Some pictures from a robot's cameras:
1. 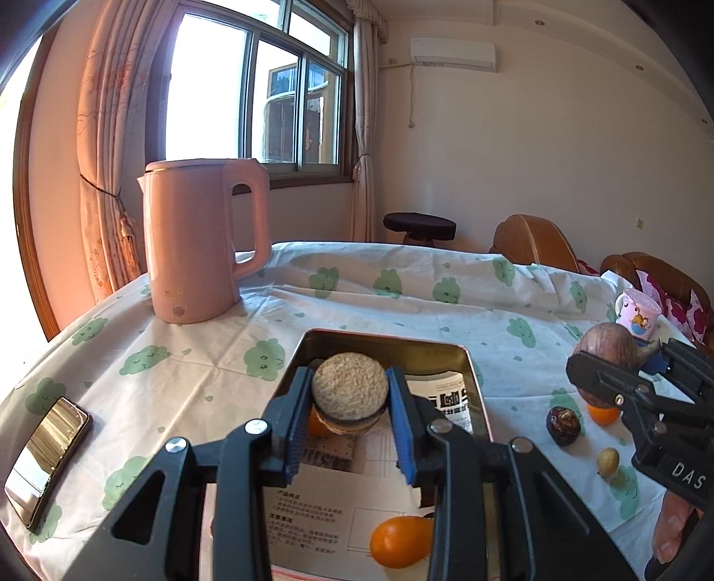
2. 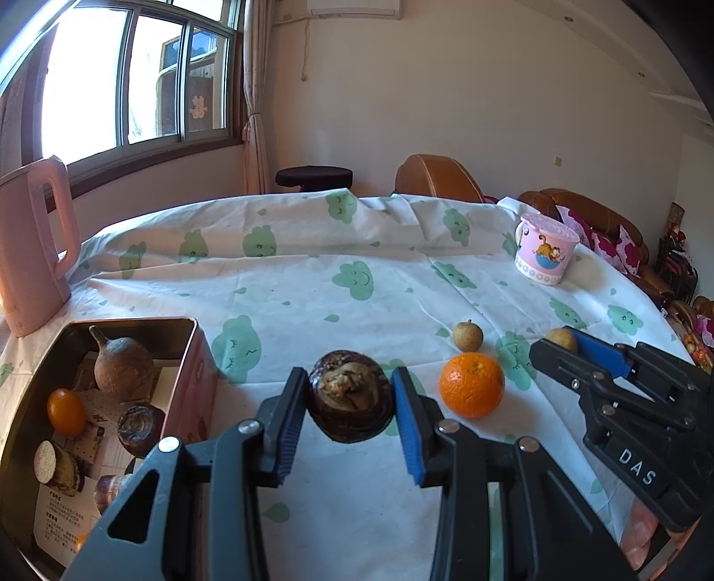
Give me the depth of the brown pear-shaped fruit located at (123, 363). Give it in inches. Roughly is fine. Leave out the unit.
5
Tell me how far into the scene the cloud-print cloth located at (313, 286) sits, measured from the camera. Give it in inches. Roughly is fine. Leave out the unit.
11
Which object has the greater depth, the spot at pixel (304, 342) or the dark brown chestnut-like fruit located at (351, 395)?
spot at pixel (304, 342)
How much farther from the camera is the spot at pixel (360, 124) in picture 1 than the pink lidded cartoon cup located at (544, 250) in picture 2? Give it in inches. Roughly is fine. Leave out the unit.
63
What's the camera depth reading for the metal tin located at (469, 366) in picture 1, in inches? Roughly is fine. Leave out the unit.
8
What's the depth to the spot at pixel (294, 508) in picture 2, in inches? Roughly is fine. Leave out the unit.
4
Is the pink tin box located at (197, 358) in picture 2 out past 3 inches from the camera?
yep
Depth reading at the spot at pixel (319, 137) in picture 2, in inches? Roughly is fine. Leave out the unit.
82
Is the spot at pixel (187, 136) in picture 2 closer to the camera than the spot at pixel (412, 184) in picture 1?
yep
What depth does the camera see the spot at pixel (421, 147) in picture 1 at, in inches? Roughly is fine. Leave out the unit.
85
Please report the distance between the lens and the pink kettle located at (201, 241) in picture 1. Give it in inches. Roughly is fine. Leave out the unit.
12
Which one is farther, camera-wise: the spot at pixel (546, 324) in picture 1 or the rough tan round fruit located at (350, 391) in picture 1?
spot at pixel (546, 324) in picture 1
